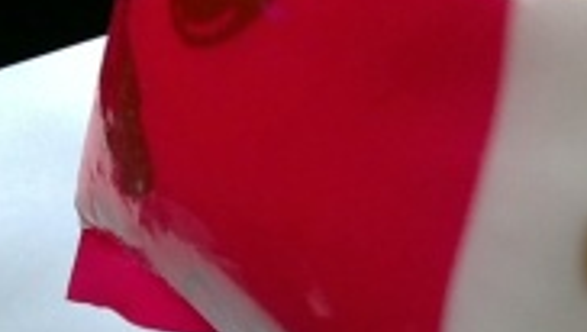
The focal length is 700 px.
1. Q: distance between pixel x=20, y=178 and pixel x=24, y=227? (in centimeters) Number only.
3.9
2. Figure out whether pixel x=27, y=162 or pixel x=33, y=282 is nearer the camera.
pixel x=33, y=282
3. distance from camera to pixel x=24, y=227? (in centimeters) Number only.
28.9
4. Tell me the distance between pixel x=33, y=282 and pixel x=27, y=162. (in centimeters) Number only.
8.9
